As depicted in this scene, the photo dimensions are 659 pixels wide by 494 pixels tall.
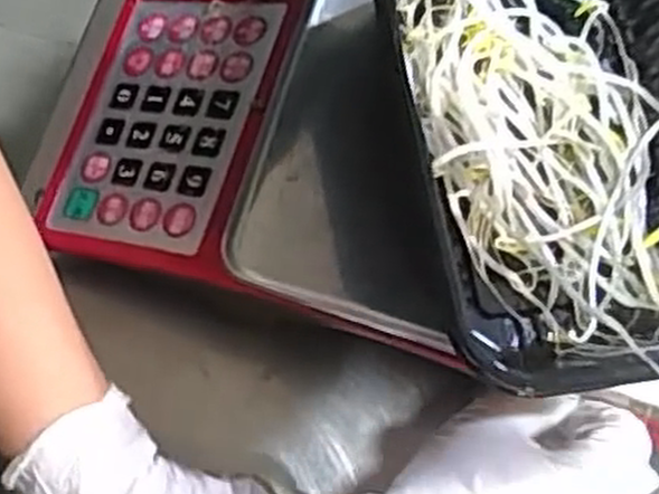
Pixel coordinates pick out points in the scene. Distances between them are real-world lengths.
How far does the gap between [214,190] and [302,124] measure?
0.153 ft

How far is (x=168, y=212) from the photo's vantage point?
36.0 cm

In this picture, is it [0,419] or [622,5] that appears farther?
[622,5]

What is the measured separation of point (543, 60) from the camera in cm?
34.3

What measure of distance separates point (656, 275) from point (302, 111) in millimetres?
137

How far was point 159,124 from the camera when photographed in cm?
38.0

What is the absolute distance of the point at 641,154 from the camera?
0.33 m

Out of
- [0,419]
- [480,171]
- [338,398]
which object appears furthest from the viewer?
[338,398]

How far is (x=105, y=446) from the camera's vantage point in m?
0.31

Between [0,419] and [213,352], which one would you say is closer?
[0,419]

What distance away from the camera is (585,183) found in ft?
1.10

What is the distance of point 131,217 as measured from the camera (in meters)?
0.36

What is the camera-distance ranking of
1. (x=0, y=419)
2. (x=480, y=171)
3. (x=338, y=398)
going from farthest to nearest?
(x=338, y=398)
(x=480, y=171)
(x=0, y=419)

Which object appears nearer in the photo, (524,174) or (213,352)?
(524,174)

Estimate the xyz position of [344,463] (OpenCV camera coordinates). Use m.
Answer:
(0.006, 0.100, 0.409)

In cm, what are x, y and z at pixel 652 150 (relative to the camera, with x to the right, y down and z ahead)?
(11.2, -3.3, 33.9)

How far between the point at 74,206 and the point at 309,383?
0.452 feet

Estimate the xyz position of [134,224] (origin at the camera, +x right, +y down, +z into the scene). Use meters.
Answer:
(-0.081, -0.010, 0.362)

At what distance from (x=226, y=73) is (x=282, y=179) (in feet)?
0.25

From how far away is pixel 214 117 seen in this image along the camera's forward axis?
14.66 inches

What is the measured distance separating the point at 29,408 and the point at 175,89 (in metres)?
0.16

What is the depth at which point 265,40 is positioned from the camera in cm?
37.9

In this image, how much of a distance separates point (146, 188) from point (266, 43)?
7.9 cm
